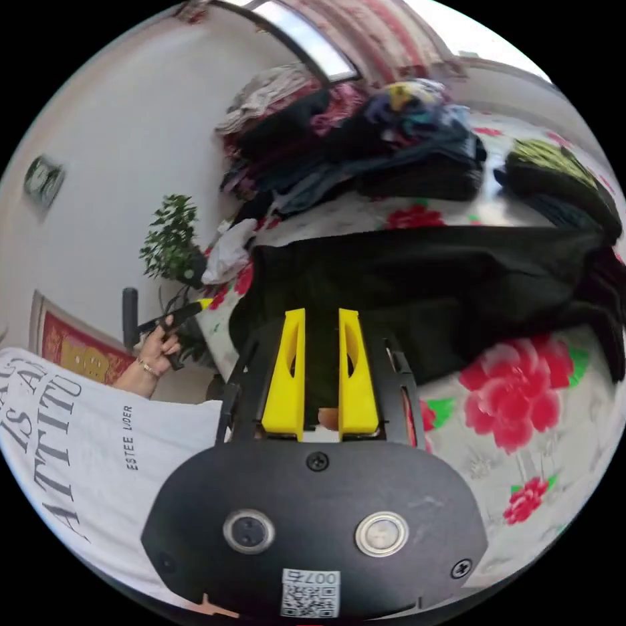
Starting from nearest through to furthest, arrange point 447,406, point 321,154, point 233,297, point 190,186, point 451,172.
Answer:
point 447,406 → point 451,172 → point 321,154 → point 233,297 → point 190,186

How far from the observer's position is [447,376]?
203 millimetres

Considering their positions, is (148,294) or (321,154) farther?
(148,294)

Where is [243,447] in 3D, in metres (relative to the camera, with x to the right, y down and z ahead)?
(-0.021, 0.040, 0.046)

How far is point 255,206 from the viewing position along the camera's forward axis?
83.3 cm

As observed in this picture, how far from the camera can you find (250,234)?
0.73m

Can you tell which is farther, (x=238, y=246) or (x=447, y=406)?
(x=238, y=246)

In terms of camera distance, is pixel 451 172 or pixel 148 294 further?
pixel 148 294

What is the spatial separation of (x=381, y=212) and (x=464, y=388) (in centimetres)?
43.0

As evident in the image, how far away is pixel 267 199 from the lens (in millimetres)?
798

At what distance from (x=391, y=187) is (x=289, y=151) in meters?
0.31

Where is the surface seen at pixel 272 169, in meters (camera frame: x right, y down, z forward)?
(-0.128, -0.458, 0.490)

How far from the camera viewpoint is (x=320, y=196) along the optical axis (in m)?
0.58

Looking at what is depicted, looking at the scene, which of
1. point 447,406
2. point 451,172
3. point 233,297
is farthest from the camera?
point 233,297

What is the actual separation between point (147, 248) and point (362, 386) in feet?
3.16

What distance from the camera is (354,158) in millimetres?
373

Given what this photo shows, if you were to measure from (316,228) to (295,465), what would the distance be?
1.917 feet

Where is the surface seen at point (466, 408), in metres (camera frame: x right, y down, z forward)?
(0.195, 0.120, 0.172)

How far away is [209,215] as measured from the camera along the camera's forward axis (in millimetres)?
999

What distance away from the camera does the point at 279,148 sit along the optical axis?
428 millimetres

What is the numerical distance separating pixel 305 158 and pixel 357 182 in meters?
0.17

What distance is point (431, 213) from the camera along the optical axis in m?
0.34

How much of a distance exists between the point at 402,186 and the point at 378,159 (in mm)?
98
